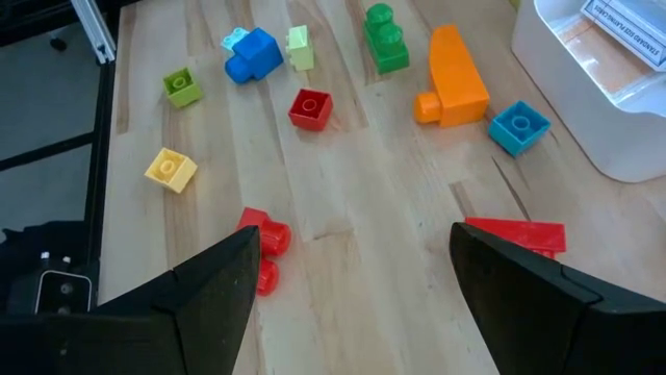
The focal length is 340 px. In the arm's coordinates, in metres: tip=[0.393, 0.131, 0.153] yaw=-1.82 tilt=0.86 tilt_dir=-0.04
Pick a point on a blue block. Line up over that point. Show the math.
Blue block: pixel (518, 126)
Where the gripper would land: (397, 309)
Gap right in the picture ≈ 0.112 m
Gap up in the picture ≈ 0.139 m
Picture right, in the arm's axes = (cos(yaw), sin(yaw)) = (cos(-1.82), sin(-1.82)) = (-0.247, -0.969)
Picture up, in the arm's axes = (-sin(yaw), cos(yaw)) = (0.969, -0.247)
Move = gap right · picture right + gap up · picture up = 0.112 · (-0.247, -0.969) + 0.139 · (0.969, -0.247) = (0.107, -0.143) m
New position = tip + move = (0.393, 0.131) + (0.107, -0.143) = (0.500, -0.012) m
Length of the move = √(0.107² + (-0.143)²) = 0.179 m
Already lined up (within 0.02 m)? 0.179 ≥ 0.02, so no
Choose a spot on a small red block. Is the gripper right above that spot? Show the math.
Small red block: pixel (310, 109)
Where the gripper would land: (397, 309)
Gap right in the picture ≈ -0.063 m
Gap up in the picture ≈ 0.175 m
Picture right, in the arm's axes = (cos(yaw), sin(yaw)) = (cos(-1.82), sin(-1.82)) = (-0.247, -0.969)
Picture up, in the arm's axes = (-sin(yaw), cos(yaw)) = (0.969, -0.247)
Move = gap right · picture right + gap up · picture up = -0.063 · (-0.247, -0.969) + 0.175 · (0.969, -0.247) = (0.185, 0.018) m
New position = tip + move = (0.393, 0.131) + (0.185, 0.018) = (0.578, 0.149) m
Length of the move = √(0.185² + 0.018²) = 0.186 m
Lined up (within 0.02 m)? 0.186 ≥ 0.02, so no
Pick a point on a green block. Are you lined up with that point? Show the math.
Green block: pixel (389, 52)
Where the gripper would land: (397, 309)
Gap right in the picture ≈ 0.014 m, after correcting for the viewing angle (in raw pixels, the point is left of the landing spot)
Gap up in the picture ≈ 0.233 m
Picture right, in the arm's axes = (cos(yaw), sin(yaw)) = (cos(-1.82), sin(-1.82)) = (-0.247, -0.969)
Picture up, in the arm's axes = (-sin(yaw), cos(yaw)) = (0.969, -0.247)
Move = gap right · picture right + gap up · picture up = 0.014 · (-0.247, -0.969) + 0.233 · (0.969, -0.247) = (0.222, -0.071) m
New position = tip + move = (0.393, 0.131) + (0.222, -0.071) = (0.615, 0.060) m
Length of the move = √(0.222² + (-0.071)²) = 0.233 m
Lined up (within 0.02 m)? 0.233 ≥ 0.02, so no
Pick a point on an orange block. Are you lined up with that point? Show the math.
Orange block: pixel (454, 104)
Where the gripper would land: (397, 309)
Gap right in the picture ≈ 0.061 m
Gap up in the picture ≈ 0.156 m
Picture right, in the arm's axes = (cos(yaw), sin(yaw)) = (cos(-1.82), sin(-1.82)) = (-0.247, -0.969)
Picture up, in the arm's axes = (-sin(yaw), cos(yaw)) = (0.969, -0.247)
Move = gap right · picture right + gap up · picture up = 0.061 · (-0.247, -0.969) + 0.156 · (0.969, -0.247) = (0.136, -0.098) m
New position = tip + move = (0.393, 0.131) + (0.136, -0.098) = (0.529, 0.033) m
Length of the move = √(0.136² + (-0.098)²) = 0.168 m
Lined up (within 0.02 m)? 0.168 ≥ 0.02, so no
